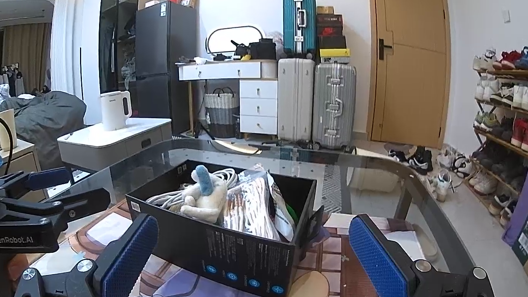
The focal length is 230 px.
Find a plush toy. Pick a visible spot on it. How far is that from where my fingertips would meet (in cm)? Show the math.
Where the fingertips would meet: pixel (256, 216), depth: about 12.9 cm
Plush toy: pixel (205, 197), depth: about 22.5 cm
Ahead = object depth - fingertip depth = 22.5 - 12.9 = 9.6 cm
Right of the fingertips: about -4.9 cm
Down from the fingertips: about 0.9 cm
Distance = sqrt(ahead^2 + right^2 + down^2) = sqrt(9.6^2 + (-4.9)^2 + 0.9^2) = 10.8 cm
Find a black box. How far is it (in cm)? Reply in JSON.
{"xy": [247, 263], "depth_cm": 17.4}
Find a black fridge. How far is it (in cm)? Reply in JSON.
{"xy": [167, 27], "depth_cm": 197.0}
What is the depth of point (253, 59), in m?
1.905
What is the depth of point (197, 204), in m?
0.221
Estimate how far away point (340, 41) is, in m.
1.724
